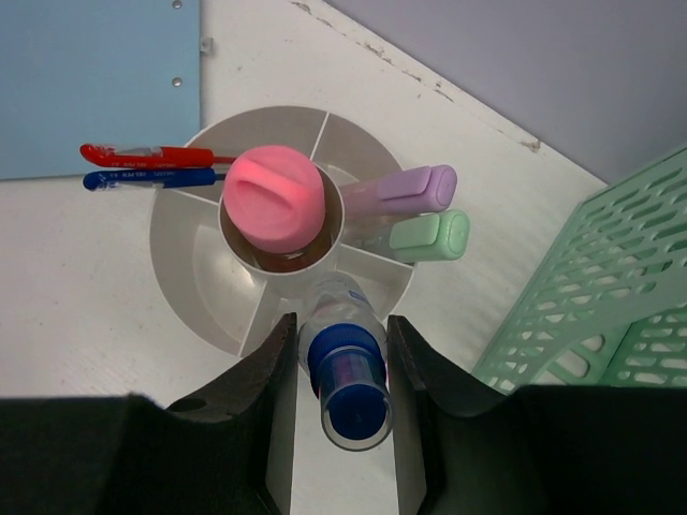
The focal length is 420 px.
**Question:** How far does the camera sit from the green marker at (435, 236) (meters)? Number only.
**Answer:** 0.188

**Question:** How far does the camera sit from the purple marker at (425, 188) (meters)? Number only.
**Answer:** 0.201

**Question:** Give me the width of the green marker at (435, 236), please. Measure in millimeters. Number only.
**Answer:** 21

